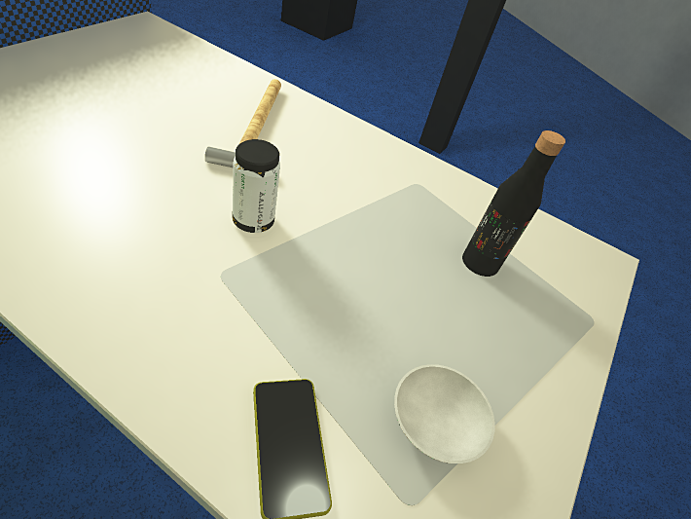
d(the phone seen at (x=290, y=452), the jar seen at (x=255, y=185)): 0.339 meters
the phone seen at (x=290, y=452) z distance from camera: 0.487 meters
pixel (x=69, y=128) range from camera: 0.791 meters
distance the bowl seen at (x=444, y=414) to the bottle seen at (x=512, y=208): 0.284 meters
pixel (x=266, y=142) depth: 0.645 meters
